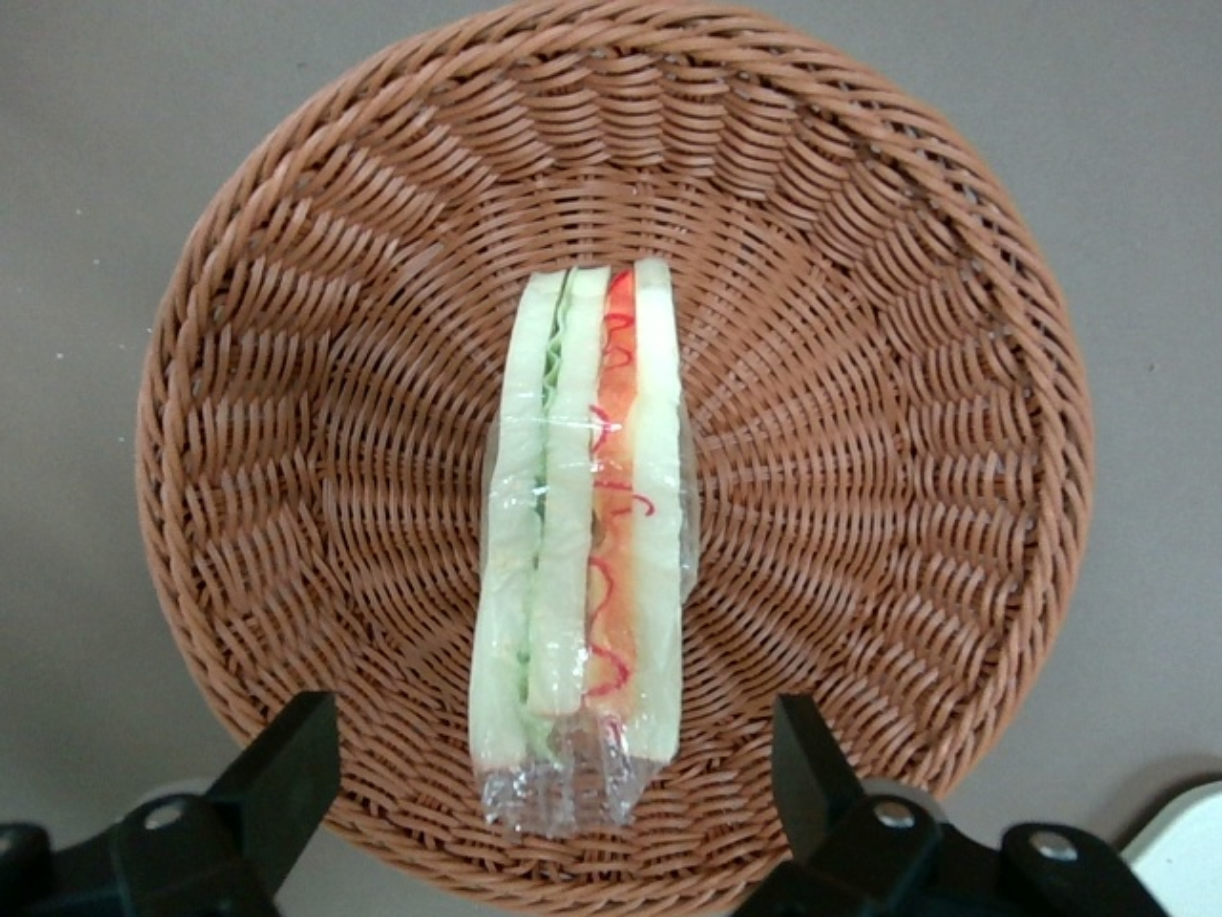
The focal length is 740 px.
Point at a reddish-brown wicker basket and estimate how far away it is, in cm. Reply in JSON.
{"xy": [289, 383], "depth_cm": 25.6}
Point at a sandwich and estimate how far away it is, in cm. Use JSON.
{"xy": [583, 554], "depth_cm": 18.1}
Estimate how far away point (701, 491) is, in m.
0.26
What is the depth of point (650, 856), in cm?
26.5
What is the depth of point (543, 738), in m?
0.16
